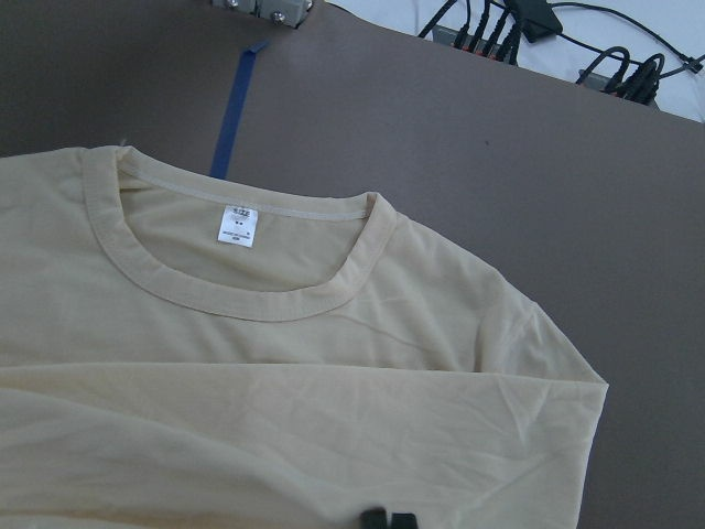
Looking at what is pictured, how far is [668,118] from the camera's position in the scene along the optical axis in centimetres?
44.4

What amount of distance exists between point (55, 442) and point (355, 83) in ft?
0.948

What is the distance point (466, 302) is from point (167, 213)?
0.645 feet

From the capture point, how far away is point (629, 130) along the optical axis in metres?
0.427

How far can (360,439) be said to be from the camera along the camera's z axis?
29.5 centimetres

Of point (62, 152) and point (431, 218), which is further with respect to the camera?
point (431, 218)

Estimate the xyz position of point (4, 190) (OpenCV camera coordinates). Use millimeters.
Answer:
(-196, -44, 287)

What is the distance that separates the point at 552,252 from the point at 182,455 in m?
0.277

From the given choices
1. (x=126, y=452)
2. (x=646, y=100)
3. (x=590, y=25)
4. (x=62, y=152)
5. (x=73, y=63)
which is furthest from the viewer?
(x=590, y=25)

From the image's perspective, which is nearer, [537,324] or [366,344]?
[366,344]

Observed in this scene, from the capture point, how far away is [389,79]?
0.380 meters

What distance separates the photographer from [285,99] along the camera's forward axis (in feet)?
1.155

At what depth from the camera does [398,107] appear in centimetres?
37.4

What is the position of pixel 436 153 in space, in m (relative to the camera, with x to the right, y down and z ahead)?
(0.061, -0.082, 0.371)

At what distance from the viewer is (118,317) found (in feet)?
0.928

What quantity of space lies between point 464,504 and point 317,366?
0.117 metres

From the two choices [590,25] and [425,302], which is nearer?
[425,302]

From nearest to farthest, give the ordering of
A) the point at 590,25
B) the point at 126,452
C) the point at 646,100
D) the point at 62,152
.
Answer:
the point at 126,452 → the point at 62,152 → the point at 646,100 → the point at 590,25

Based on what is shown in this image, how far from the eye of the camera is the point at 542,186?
0.386 meters

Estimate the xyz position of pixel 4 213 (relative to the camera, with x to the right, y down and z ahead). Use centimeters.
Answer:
(-19.4, -3.0, 28.4)

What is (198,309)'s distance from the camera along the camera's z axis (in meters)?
0.295

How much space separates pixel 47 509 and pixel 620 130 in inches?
18.37

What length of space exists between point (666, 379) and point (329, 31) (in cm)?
35.0
